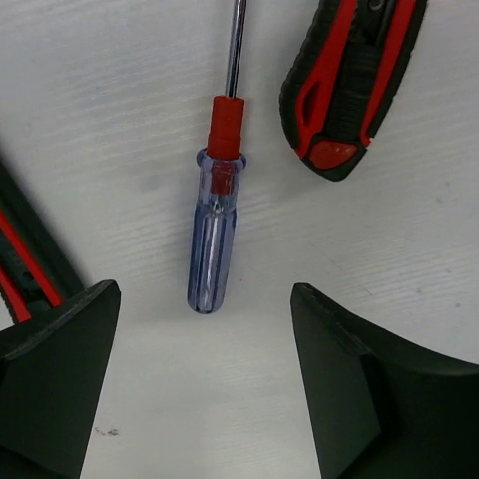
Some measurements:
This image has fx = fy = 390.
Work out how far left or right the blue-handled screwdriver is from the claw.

Right 0.006 metres

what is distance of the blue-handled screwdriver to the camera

~0.153 metres

